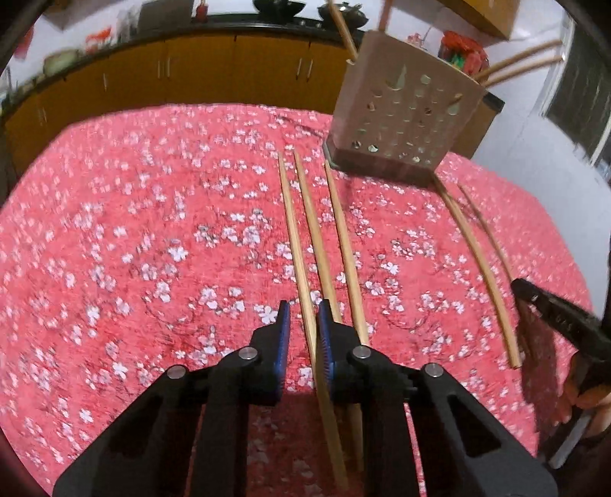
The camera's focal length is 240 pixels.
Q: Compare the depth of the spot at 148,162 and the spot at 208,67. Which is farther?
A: The spot at 208,67
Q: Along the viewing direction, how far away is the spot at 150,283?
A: 0.120 m
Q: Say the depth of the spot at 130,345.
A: 0.095 m
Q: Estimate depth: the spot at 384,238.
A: 0.181 m
